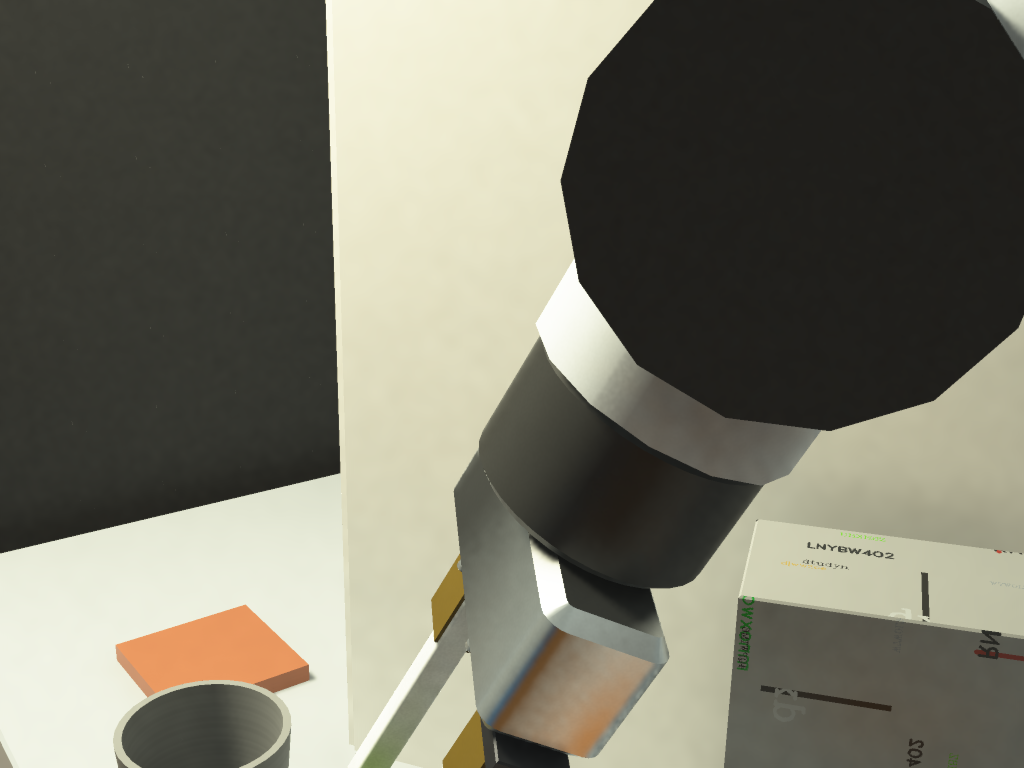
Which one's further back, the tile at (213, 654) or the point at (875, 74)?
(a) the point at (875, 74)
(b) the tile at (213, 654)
b
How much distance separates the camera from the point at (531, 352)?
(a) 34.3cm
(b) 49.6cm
a
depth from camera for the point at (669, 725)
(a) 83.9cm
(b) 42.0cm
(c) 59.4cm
c
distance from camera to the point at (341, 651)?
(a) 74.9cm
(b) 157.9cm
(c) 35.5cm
a
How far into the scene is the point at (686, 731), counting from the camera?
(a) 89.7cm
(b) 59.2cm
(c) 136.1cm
b
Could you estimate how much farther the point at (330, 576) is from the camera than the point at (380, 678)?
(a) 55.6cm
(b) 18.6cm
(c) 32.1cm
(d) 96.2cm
b
